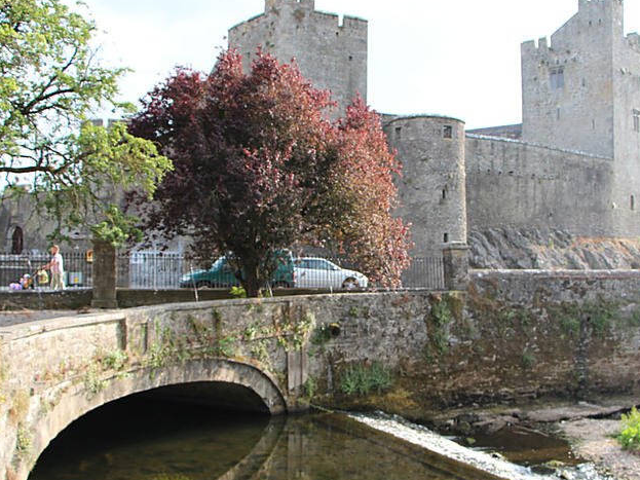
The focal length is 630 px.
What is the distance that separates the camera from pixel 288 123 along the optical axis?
14286 millimetres

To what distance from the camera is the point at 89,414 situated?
47.2 feet

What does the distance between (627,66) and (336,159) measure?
3203 centimetres

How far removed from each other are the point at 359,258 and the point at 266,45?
16.0 metres

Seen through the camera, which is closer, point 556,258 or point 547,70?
point 556,258

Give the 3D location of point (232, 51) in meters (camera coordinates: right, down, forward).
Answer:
(-2.07, -4.47, 15.20)

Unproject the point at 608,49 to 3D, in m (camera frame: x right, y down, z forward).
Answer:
(17.53, -11.53, 37.91)

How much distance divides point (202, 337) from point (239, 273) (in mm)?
4283

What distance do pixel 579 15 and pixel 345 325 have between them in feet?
108

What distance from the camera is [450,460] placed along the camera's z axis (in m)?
10.6

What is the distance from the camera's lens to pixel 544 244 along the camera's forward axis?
3378cm

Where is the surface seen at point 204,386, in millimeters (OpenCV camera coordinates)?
(-2528, 3240, 13959)

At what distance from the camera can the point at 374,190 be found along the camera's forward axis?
15.1 m

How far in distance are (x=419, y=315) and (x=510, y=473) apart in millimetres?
5417

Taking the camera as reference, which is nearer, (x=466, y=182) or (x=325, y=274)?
(x=325, y=274)

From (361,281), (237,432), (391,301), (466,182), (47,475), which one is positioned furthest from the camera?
(466,182)

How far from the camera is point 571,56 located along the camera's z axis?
1543 inches

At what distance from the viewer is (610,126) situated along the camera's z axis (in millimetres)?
38461

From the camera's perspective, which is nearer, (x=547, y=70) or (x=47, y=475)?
(x=47, y=475)

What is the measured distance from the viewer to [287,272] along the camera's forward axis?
59.8ft

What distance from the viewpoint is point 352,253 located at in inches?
580

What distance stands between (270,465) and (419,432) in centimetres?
368

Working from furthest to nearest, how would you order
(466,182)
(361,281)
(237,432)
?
(466,182), (361,281), (237,432)
